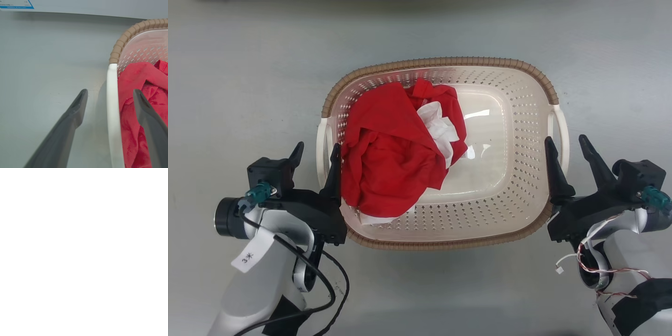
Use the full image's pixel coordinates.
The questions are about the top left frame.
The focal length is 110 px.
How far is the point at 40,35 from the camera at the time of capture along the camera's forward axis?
0.952ft

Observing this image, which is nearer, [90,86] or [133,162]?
[133,162]

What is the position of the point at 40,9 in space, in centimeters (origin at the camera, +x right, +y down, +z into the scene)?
(-8.9, -15.5, 26.4)

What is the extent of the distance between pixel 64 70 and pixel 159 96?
7.88 inches

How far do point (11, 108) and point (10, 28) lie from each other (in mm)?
184

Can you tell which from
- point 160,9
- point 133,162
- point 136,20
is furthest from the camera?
point 136,20

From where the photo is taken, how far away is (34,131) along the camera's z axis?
0.240 meters

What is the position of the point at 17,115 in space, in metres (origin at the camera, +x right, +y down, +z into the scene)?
(-0.129, 0.062, 0.248)

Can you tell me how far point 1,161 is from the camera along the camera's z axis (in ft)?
0.752

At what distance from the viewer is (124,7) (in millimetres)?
218

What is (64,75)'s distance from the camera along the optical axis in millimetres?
267

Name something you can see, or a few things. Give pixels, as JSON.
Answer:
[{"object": "blue-edged label", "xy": [14, 4]}]

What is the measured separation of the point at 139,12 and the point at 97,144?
287 millimetres

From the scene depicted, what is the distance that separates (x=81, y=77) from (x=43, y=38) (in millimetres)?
126

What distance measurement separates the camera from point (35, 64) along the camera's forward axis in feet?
0.901

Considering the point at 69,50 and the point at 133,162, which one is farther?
the point at 69,50

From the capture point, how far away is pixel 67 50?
28.0 centimetres

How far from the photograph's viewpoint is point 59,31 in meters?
0.291
